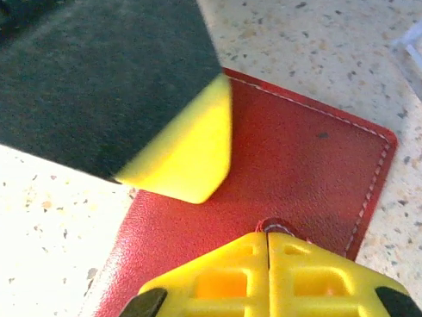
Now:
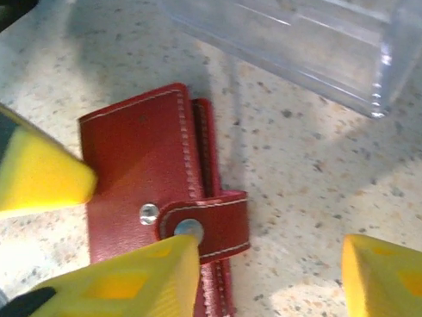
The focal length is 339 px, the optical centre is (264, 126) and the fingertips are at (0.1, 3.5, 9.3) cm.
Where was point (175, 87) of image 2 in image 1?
[385, 135]
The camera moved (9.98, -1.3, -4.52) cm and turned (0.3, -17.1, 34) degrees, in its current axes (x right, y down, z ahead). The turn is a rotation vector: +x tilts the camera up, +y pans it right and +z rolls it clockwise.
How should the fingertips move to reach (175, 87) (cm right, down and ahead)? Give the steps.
In image 1: (385, 135)
Lens distortion: small
With the camera's turn undone = (385, 135) rotated by (-0.3, 17.1, -34) degrees = (491, 25)
Parallax in x = 491 − 175 = 316 px
Pixels from centre = 491 − 264 = 227 px
Depth = (focal length × move right − pixels from centre × move ahead) ÷ parallax = (339 × 9.98 − 227 × (-4.52)) ÷ 316 = (3383.22 − (-1026.04)) ÷ 316 = 4409.26 ÷ 316 = 14.0 cm
Right of the camera = (x − centre x) × depth ÷ focal length = (175 − 264) × 14.0 ÷ 339 = -3.7 cm
Down from the camera = (y − centre y) × depth ÷ focal length = (87 − 126) × 14.0 ÷ 339 = -1.6 cm
Offset = (right, down, depth) − fingertips = (-3.7, -1.6, 14.0) − (0.1, 3.5, 9.3) = (-3.8, -5.1, 4.7) cm
Between the fingers? no
